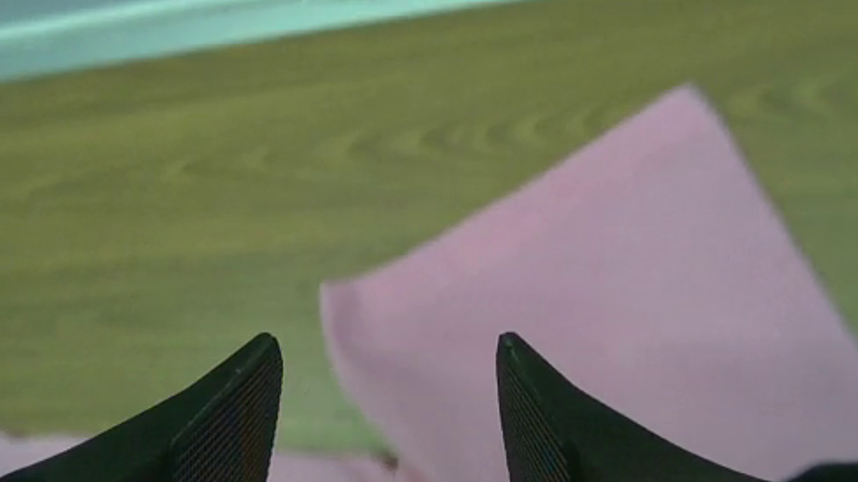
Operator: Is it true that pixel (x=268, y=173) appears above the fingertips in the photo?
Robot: Yes.
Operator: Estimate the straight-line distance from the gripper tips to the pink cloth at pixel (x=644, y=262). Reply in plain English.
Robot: Roughly 16 centimeters.
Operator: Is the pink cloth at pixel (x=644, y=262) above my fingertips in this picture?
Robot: Yes.
